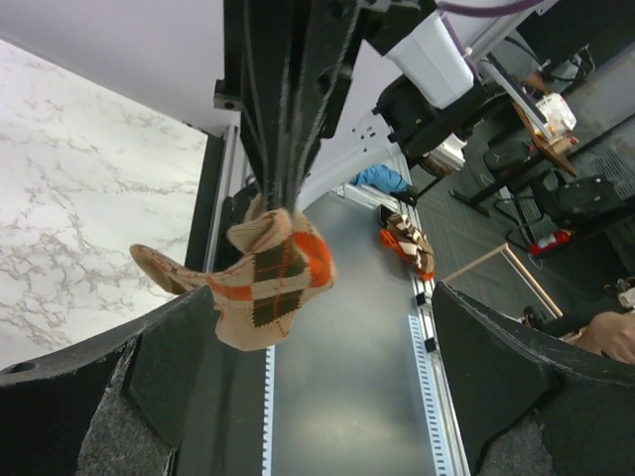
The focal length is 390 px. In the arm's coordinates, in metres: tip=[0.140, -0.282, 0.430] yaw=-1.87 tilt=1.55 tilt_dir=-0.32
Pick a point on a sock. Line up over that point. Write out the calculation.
Sock: at (265, 276)
Where the gripper would land: (106, 452)
Error right in the image: about -0.002 m
Error up in the image: about 0.029 m
Image right, in the arm's axes = (cos(yaw), sin(yaw)) = (cos(-1.87), sin(-1.87)) = (-0.295, -0.956)
Image up, in the arm's axes = (-sin(yaw), cos(yaw)) = (0.956, -0.295)
Move = error right * image right + error up * image up = -0.002 * (-0.295, -0.956) + 0.029 * (0.956, -0.295) = (0.028, -0.007) m
Target = tip + move = (0.140, -0.282) + (0.028, -0.007) = (0.168, -0.289) m
Distance to move = sqrt(0.028^2 + (-0.007)^2) = 0.029 m
Lined up to begin with (within 0.02 m)? 0.029 >= 0.02, so no
